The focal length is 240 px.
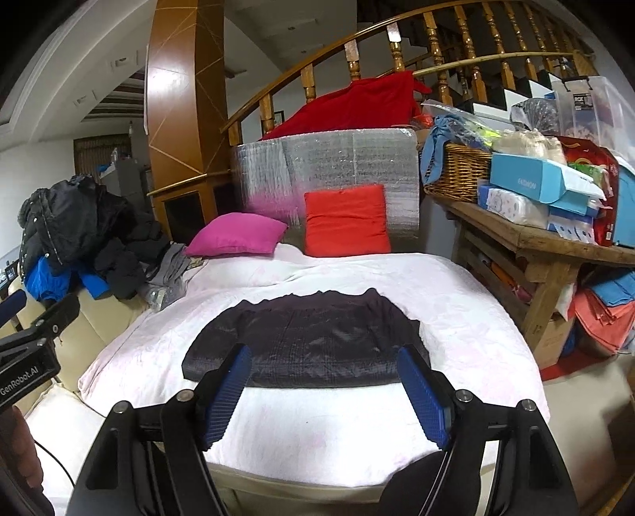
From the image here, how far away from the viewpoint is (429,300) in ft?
2.278

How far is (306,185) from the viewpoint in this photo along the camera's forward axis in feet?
4.106

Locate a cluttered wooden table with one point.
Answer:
(536,242)

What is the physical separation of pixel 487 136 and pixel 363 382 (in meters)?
0.903

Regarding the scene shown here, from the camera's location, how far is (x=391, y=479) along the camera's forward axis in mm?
265

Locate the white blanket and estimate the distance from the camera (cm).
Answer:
(318, 421), 38.6 cm

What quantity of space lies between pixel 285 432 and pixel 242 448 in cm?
8.5

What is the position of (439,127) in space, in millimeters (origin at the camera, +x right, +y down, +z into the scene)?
(441, -567, 705)

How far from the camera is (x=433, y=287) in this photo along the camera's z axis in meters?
0.766

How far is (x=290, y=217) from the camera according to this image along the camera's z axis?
53.22 inches

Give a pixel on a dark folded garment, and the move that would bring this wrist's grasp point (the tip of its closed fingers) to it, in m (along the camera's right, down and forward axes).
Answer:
(310, 341), offset (-0.028, 0.108, 0.419)

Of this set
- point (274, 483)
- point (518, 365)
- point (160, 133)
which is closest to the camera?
point (274, 483)

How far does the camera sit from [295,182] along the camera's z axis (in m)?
1.248

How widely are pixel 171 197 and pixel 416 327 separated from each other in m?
1.334

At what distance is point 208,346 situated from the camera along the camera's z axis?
0.546 meters

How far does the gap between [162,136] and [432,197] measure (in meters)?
1.450

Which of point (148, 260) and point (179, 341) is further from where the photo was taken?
point (148, 260)

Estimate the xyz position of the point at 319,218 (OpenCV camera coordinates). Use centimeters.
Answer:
(-1.0, -30.3, 120.2)

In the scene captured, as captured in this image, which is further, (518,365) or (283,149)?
(283,149)

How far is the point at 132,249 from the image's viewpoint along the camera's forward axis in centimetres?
77.0
